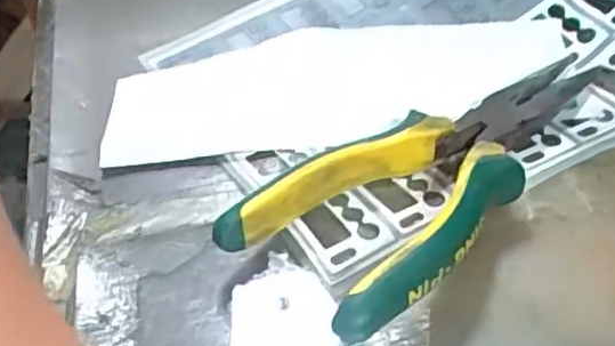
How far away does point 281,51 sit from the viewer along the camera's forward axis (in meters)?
0.362

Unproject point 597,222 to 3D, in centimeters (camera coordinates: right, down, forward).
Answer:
(11.0, 1.9, 28.2)

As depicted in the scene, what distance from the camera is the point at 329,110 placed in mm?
429

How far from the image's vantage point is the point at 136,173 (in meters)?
0.309

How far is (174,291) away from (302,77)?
16.4 centimetres

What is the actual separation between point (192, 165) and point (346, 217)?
73 mm

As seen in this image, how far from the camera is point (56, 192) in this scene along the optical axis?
1.004ft

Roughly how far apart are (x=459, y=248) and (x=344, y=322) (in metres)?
0.051

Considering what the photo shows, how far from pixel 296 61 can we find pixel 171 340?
0.174 metres

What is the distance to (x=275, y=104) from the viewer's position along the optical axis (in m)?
0.415

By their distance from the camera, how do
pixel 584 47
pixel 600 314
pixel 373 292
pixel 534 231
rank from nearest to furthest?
pixel 373 292 → pixel 600 314 → pixel 534 231 → pixel 584 47

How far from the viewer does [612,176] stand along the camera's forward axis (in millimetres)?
300

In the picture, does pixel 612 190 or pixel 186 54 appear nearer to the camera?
pixel 612 190

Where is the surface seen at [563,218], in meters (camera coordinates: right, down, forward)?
(0.098, 0.018, 0.285)

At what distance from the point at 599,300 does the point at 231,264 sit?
0.131 meters

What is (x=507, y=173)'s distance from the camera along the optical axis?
10.87 inches

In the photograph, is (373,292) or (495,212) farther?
(495,212)

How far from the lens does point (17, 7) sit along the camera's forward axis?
122.1 centimetres

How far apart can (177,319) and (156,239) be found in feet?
0.122

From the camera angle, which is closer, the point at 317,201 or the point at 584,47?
the point at 317,201

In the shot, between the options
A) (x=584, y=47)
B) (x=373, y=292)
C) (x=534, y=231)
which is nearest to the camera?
(x=373, y=292)

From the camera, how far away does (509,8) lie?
1.228 feet

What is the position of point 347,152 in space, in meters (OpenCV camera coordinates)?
(0.015, -0.008, 0.281)
